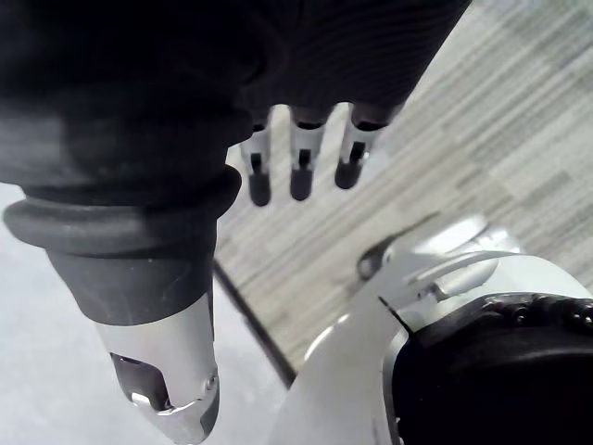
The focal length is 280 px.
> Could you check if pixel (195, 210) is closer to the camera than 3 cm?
no
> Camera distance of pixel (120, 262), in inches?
Pixel (120, 262) sits about 2.2 in away.
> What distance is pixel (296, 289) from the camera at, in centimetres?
About 62.2 cm.
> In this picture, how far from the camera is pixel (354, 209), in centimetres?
Looks like 59.1 cm.
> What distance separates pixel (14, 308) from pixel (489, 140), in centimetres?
Just about 74.0 cm.
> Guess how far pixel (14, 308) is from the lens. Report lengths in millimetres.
Depth: 292 mm.
